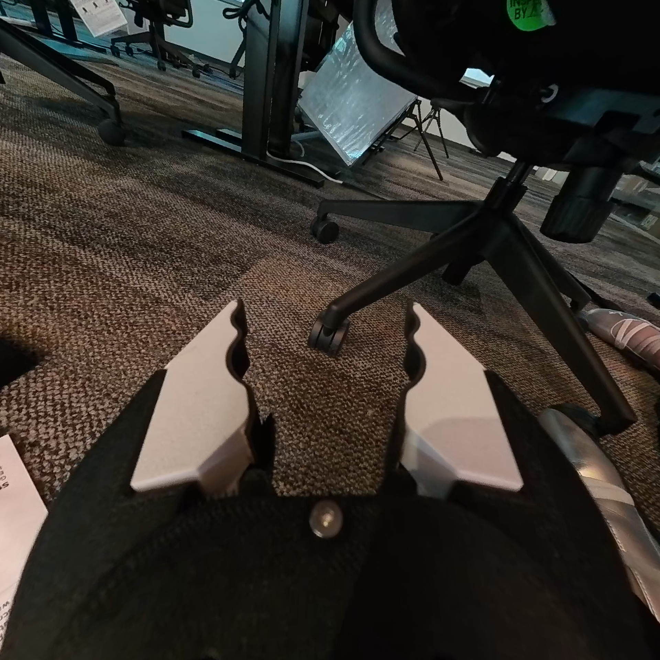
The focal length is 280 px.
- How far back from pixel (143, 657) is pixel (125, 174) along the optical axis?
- 0.666 m
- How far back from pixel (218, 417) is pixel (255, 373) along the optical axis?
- 0.293 m
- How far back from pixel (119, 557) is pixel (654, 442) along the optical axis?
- 0.418 m
